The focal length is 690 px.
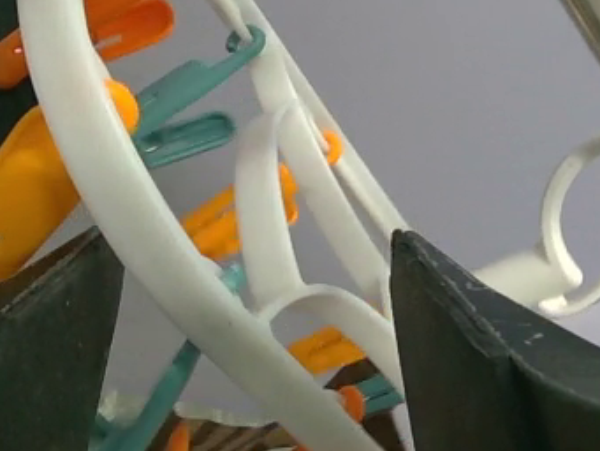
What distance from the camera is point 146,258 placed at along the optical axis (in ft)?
0.41

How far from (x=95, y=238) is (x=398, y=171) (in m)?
0.44

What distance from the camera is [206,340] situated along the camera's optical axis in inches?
5.26

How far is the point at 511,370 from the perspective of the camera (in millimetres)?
78

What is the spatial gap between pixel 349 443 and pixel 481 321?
6.5cm

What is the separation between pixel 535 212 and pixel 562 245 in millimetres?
447

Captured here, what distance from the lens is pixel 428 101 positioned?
19.48 inches

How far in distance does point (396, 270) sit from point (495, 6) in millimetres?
351

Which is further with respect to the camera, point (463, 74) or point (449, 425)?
point (463, 74)

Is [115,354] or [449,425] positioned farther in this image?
[115,354]

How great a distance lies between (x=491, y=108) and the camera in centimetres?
50.9

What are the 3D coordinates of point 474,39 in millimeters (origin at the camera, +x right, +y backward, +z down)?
(117, -457, -125)

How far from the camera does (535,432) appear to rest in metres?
0.07

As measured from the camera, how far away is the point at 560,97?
20.32 inches

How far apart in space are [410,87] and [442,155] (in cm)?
8.1

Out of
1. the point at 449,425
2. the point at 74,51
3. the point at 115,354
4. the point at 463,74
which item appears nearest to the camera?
the point at 449,425

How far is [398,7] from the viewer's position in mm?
430

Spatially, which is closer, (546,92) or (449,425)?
(449,425)

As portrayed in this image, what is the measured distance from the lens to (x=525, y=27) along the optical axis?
45.9 cm

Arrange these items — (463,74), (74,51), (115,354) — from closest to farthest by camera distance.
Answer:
(74,51) → (463,74) → (115,354)

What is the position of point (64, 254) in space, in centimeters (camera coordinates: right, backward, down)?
(-4.2, -12.1, 0.5)

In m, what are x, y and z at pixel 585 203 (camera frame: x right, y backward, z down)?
(0.264, -0.643, -0.021)

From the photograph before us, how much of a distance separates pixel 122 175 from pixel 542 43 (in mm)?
419
